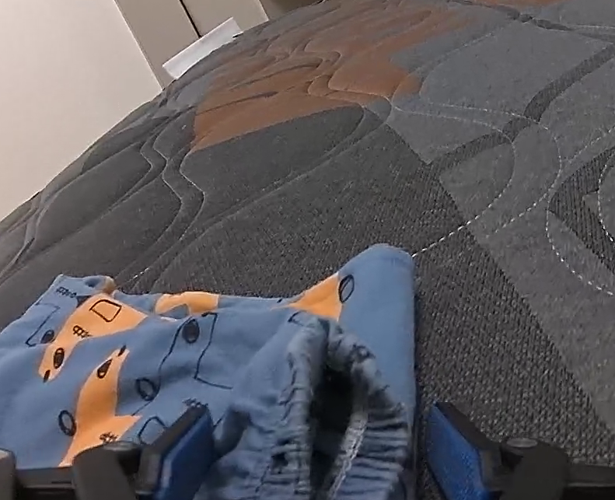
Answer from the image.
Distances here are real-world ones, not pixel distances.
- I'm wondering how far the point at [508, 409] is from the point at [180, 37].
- ~2.054 m
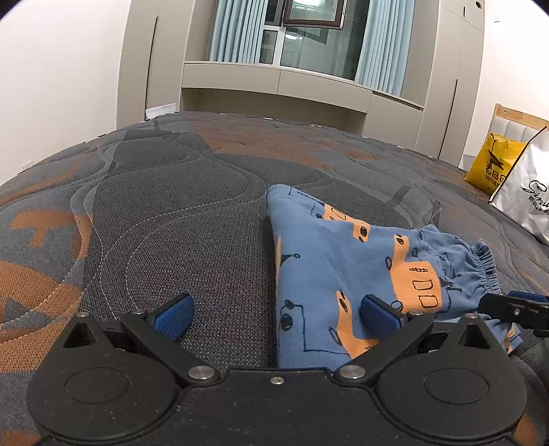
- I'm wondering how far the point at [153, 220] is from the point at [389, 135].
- ~1.901 m
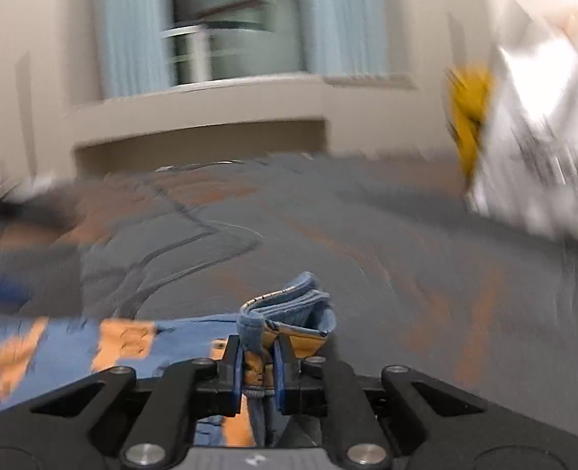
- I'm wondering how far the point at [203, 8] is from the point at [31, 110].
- ~1.282 m
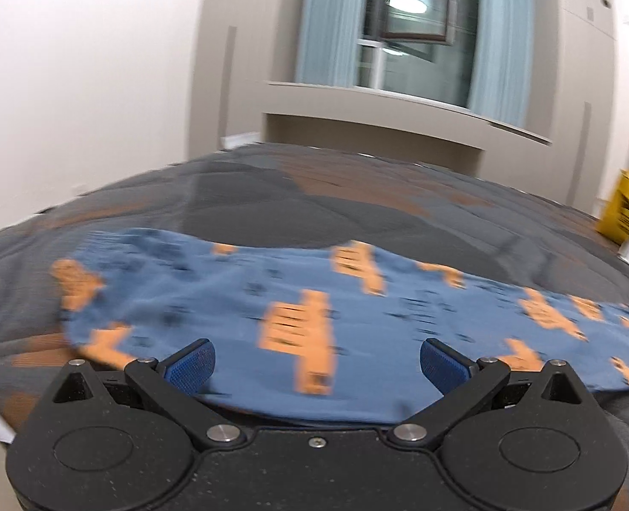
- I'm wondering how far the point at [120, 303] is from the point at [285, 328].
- ~0.111 m
